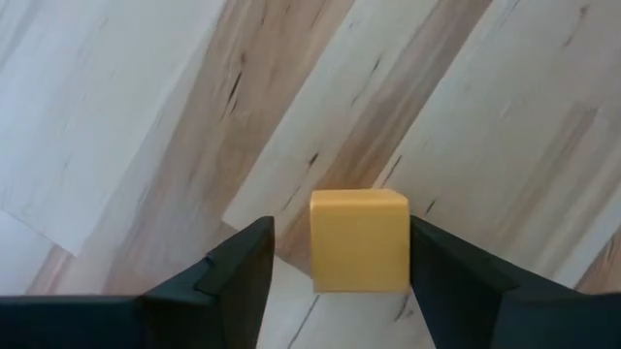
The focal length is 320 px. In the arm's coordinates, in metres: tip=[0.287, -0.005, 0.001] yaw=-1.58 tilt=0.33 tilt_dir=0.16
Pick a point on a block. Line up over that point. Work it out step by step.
Block: pixel (359, 217)
Where the gripper would land: (341, 232)
Offset right in the picture: about 0.006 m
Offset up in the picture: about 0.007 m
Picture right, in the arm's axes = (cos(yaw), sin(yaw)) = (cos(-1.58), sin(-1.58)) = (-0.009, -1.000)
Picture up, in the arm's axes = (-sin(yaw), cos(yaw)) = (1.000, -0.009)
Move = offset right * picture right + offset up * picture up = 0.006 * (-0.009, -1.000) + 0.007 * (1.000, -0.009) = (0.007, -0.006) m
Goal = tip + move = (0.287, -0.005) + (0.007, -0.006) = (0.294, -0.011) m
Distance to move = sqrt(0.007^2 + (-0.006)^2) = 0.009 m
Lined up already (within 0.02 m)? 0.009 < 0.02, so yes
